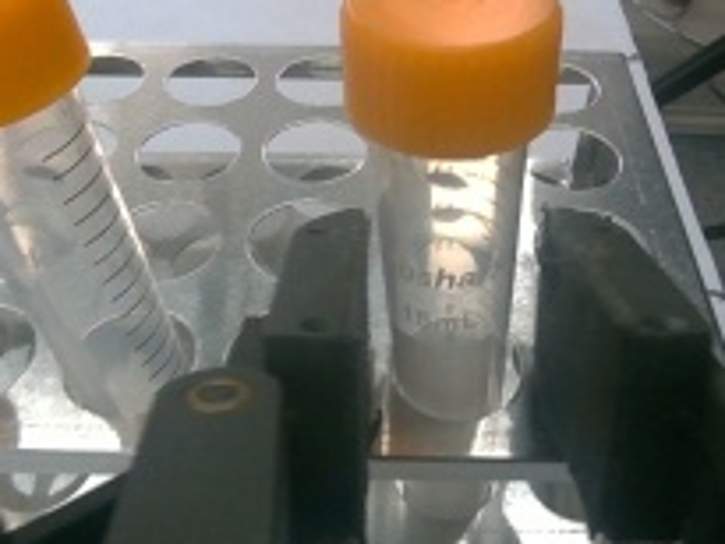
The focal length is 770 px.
1. Depth reading at the point at 288,358?
That's 2.9 inches.
2. Depth check: which is nearer the camera, the point at 54,287 or the point at 475,528?
The point at 54,287 is closer.
3. From the camera's point of view, which is nearer: the point at 327,344 or the point at 139,259?
The point at 327,344.
4. Estimate the real-world distance between the point at 327,344 and the point at 486,340.
roughly 0.9 inches
5. Camera distance of the point at 65,33?
The point at 65,33 sits about 3.0 inches away.
6. What's the camera's distance to the point at 486,340?
Somewhere near 3.4 inches.
